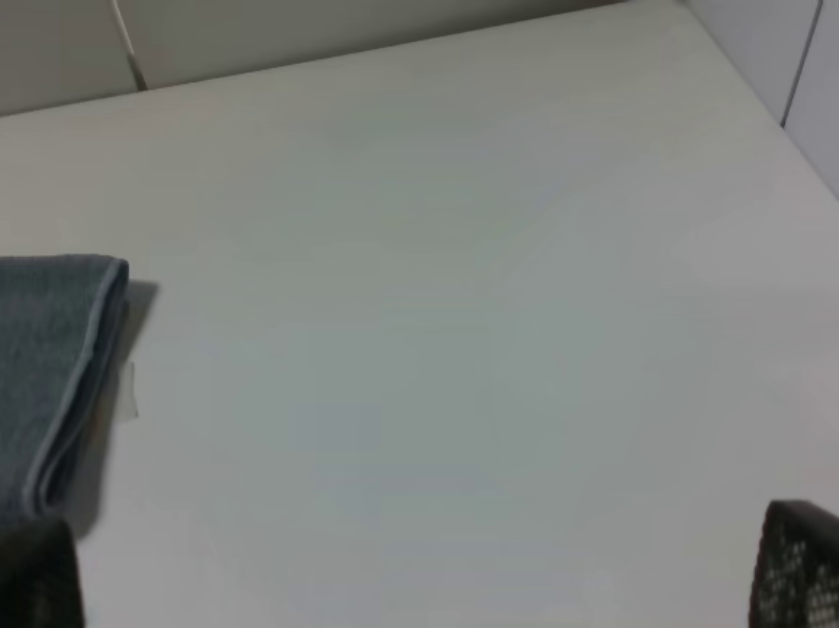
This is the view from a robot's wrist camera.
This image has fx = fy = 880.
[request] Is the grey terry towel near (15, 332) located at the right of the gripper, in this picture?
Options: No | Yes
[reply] No
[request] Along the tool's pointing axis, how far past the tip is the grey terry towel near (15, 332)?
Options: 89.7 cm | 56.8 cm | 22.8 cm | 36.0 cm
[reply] 36.0 cm
